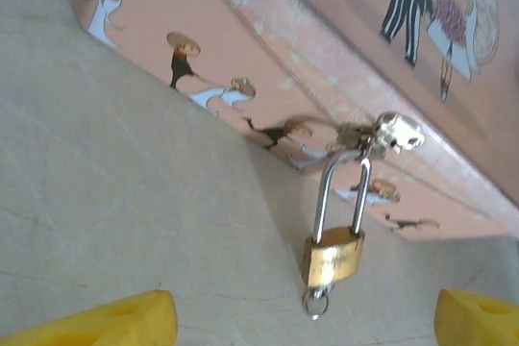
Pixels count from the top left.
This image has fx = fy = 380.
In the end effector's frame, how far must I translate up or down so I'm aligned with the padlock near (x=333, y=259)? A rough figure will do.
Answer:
0.04m down
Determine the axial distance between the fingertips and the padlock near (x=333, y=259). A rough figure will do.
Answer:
0.07m
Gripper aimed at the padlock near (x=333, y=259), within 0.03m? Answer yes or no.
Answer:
No
